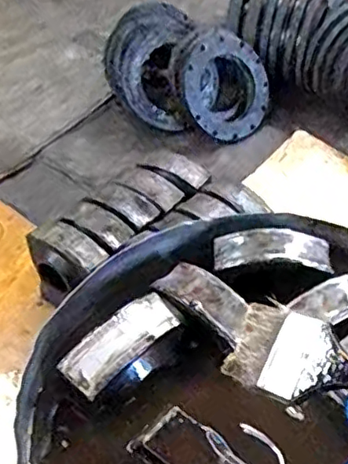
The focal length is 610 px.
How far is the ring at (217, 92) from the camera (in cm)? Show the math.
Opposite edges: (222, 27), (222, 143)
True size ≈ 31.1 cm
Size in the image = 143 − 27 = 116 px
Depth = focal length × true size ÷ size in the image = 610 × 31.1 ÷ 116 = 163.5 cm
